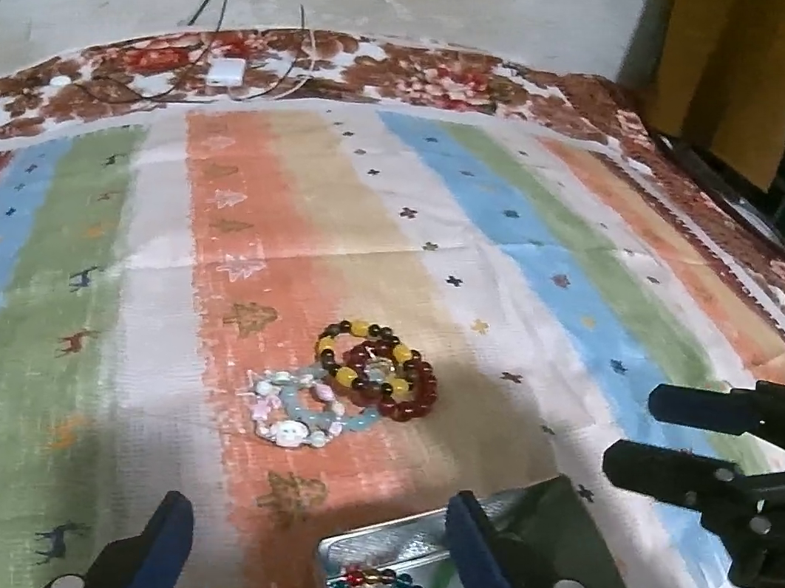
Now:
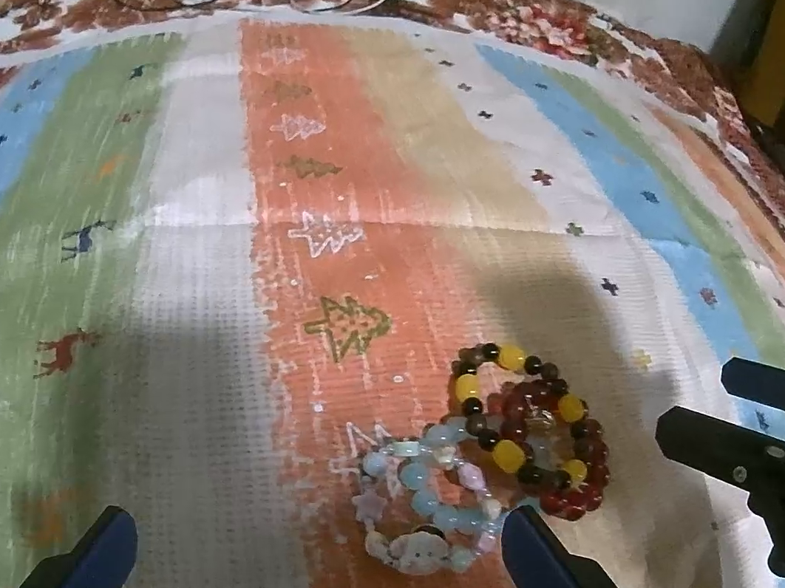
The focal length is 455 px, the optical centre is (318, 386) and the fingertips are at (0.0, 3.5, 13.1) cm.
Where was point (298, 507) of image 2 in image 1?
[216, 414]
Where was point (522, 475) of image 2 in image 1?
[356, 385]
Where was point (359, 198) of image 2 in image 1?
[264, 243]
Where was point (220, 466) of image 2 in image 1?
[170, 396]
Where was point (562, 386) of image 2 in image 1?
[395, 341]
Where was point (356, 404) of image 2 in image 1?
[254, 360]
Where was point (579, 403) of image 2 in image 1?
[409, 351]
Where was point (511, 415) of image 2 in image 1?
[354, 357]
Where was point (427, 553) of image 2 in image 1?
[292, 431]
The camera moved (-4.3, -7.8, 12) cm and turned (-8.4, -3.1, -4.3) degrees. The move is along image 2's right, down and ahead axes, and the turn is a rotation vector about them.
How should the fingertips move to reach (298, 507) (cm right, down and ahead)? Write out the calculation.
Match in image 1: (216, 414)
Lens distortion: small
With the camera's turn undone = (216, 414) rotated by (8.4, 3.1, 4.3) degrees = (242, 341)
Shift in y = 341 - 507 = -166 px
Pixels from centre = 341 - 386 = -45 px
Depth = (focal length * move down - pixels from centre * move ahead) / shift = (455 * (-7.8) - (-45) * 12) / (-166) = (-3549 - (-540)) / (-166) = -3009 / (-166) = 18.1 cm
Right of the camera = (x - centre x) * depth / focal length = (298 - 318) * 18.1 / 455 = -0.8 cm
Down from the camera = (y - centre y) * depth / focal length = (507 - 386) * 18.1 / 455 = 4.8 cm
Offset = (right, down, depth) - fingertips = (-0.8, 4.8, 18.1) - (0.0, 3.5, 13.1) = (-0.8, 1.3, 5.0) cm
Between the fingers? no
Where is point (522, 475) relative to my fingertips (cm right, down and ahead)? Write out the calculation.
Match in image 1: (356, 385)
Lens distortion: large, but it has little effect on this depth
With the camera's turn undone = (356, 385) rotated by (8.4, 3.1, 4.3) degrees = (384, 321)
Shift in y = 321 - 475 = -154 px
Pixels from centre = 321 - 386 = -65 px
Depth = (focal length * move down - pixels from centre * move ahead) / shift = (455 * (-7.8) - (-65) * 12) / (-154) = (-3549 - (-780)) / (-154) = -2769 / (-154) = 18.0 cm
Right of the camera: about 8.8 cm
Down from the camera: about 3.8 cm
Offset = (right, down, depth) - fingertips = (8.8, 3.8, 18.0) - (0.0, 3.5, 13.1) = (8.8, 0.3, 4.9) cm
Between the fingers? no
